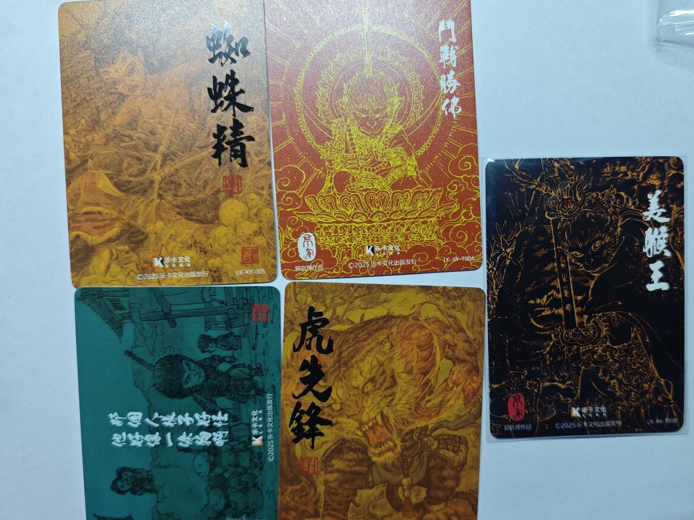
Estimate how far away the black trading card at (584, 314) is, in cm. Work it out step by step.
Edge pixels: (584, 157), (584, 436)
Real span ≈ 8.8 cm
Span in pixels = 436 - 157 = 279 px
Focal length ≈ 560 px
Distance = focal length * real span / span in pixels = 560 * 8.8 / 279 = 17.7 cm
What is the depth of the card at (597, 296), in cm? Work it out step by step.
Edge pixels: (585, 158), (585, 435)
Real span ≈ 8.8 cm
Span in pixels = 435 - 158 = 277 px
Distance = focal length * real span / span in pixels = 560 * 8.8 / 277 = 17.8 cm
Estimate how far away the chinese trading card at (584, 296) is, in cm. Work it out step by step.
Edge pixels: (584, 159), (584, 436)
Real span ≈ 8.8 cm
Span in pixels = 436 - 159 = 277 px
Distance = focal length * real span / span in pixels = 560 * 8.8 / 277 = 17.8 cm
